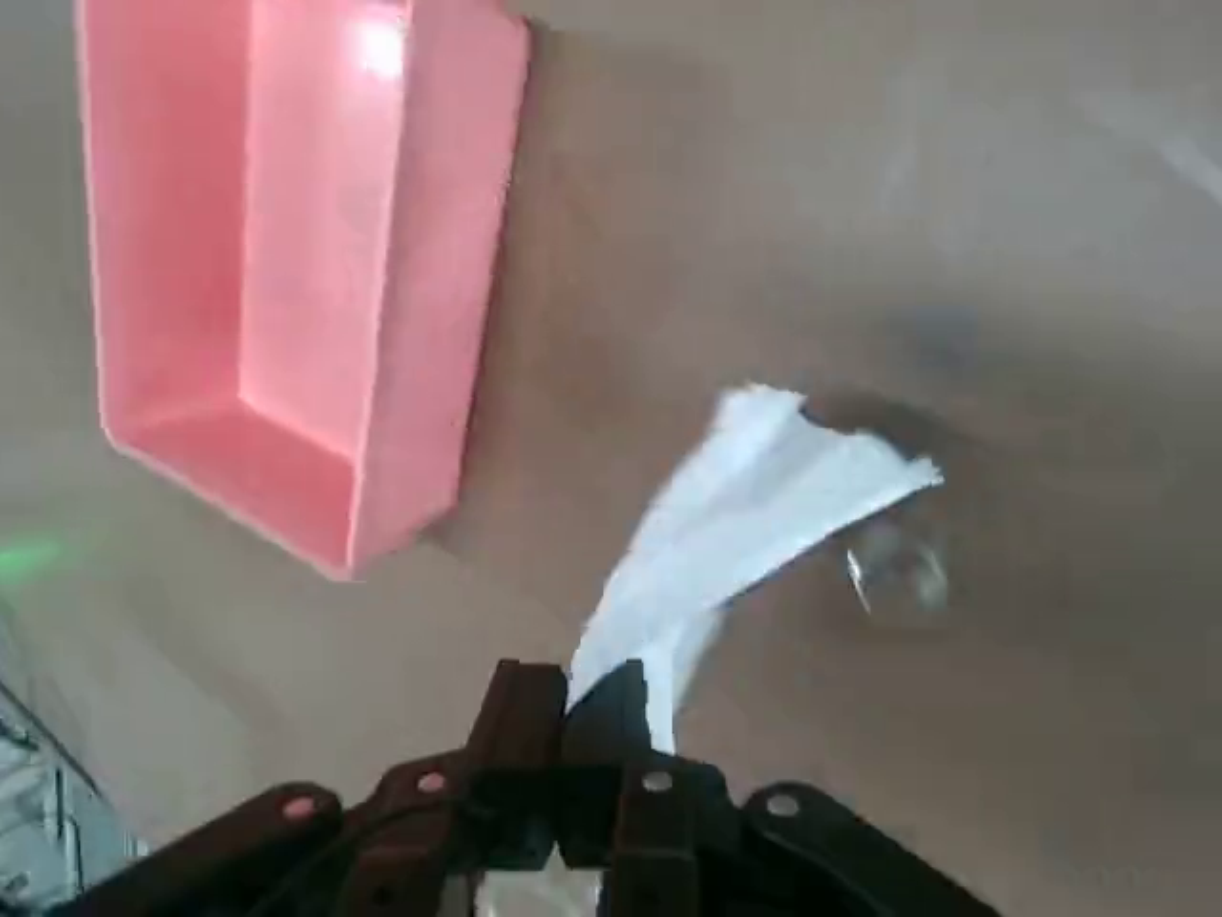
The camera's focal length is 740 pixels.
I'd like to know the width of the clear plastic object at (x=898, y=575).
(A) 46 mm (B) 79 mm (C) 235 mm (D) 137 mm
(A) 46 mm
